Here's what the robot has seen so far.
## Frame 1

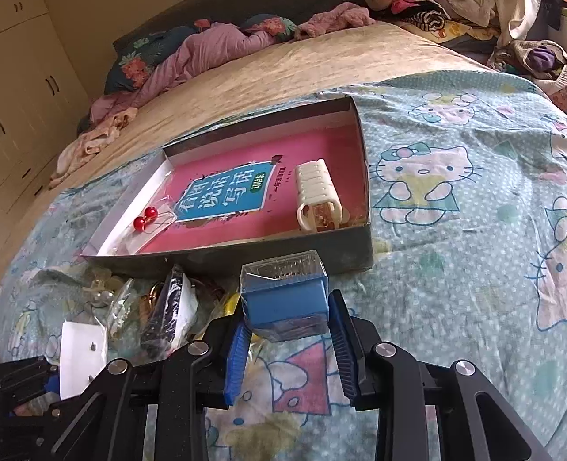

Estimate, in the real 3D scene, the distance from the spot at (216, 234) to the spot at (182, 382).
19.4cm
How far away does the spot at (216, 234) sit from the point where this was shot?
25.0cm
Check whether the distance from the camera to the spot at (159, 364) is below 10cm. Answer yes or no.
Yes
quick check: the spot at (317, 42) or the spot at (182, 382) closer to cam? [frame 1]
The spot at (182, 382)
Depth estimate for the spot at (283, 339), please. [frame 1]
11.5cm
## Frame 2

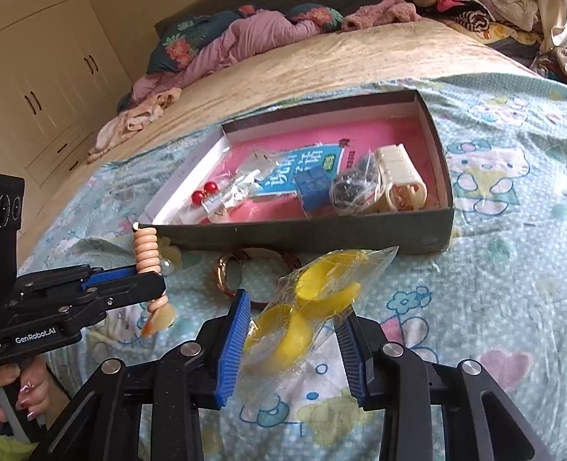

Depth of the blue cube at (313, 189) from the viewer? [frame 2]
21.9cm
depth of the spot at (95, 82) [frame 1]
199.8cm
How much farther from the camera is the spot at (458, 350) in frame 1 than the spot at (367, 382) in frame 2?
4.7cm
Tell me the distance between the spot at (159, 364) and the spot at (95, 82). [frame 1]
314.5cm
